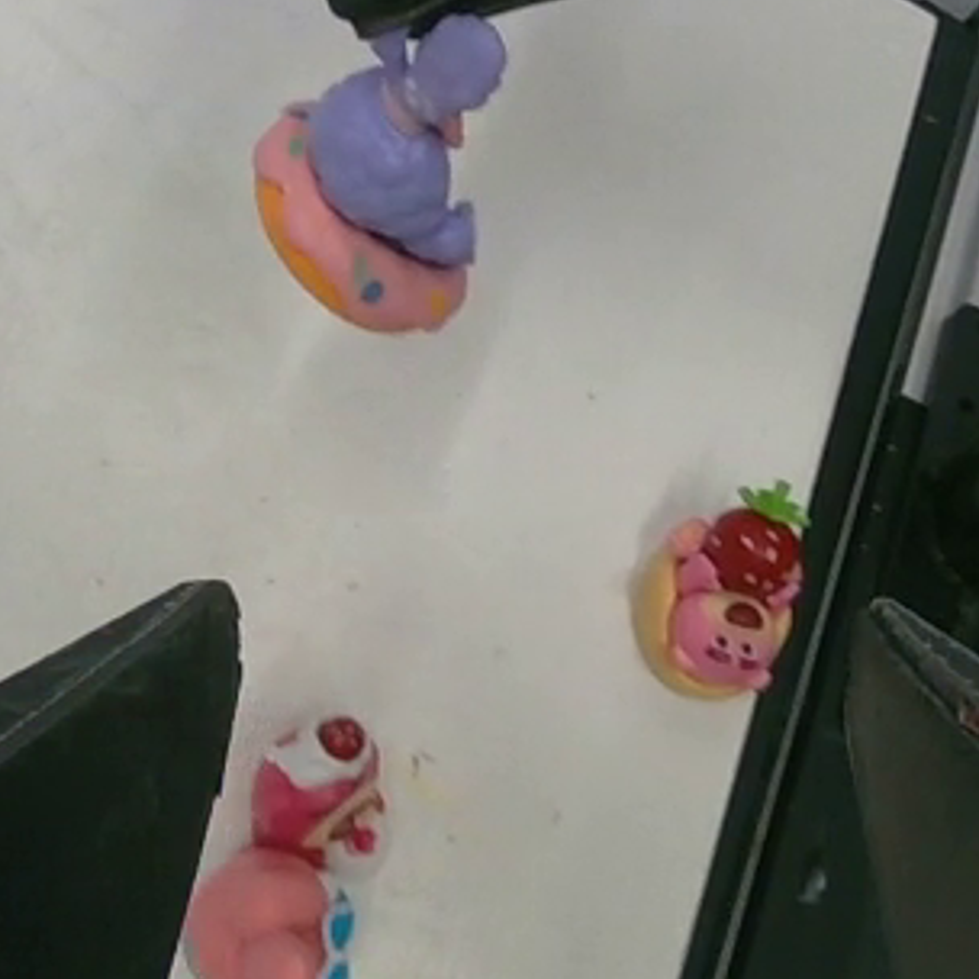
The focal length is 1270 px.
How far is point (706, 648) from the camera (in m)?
0.420
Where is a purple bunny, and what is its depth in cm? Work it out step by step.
Position in the image: (388, 123)
Endpoints: (306, 117), (459, 141)
Apparent size = sqrt((459 - 306)^2 + (141 - 117)^2) = 155 px
True size: about 3.2 cm
Depth = focal length * true size / apparent size = 1270 * 3.2 / 155 = 26.2 cm
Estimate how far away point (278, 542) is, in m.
0.416
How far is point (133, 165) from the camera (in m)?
0.444
